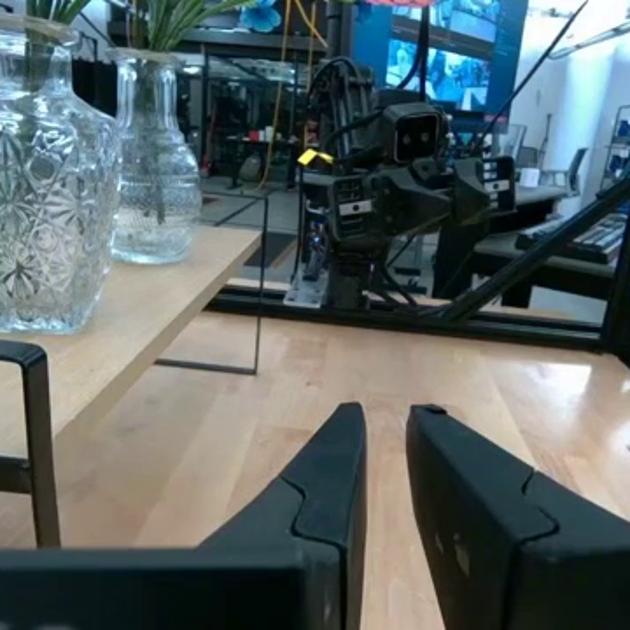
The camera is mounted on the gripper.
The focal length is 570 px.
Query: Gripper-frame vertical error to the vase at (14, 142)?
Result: 4.6 centimeters up.
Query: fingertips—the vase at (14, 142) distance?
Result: Around 18.5 centimeters.
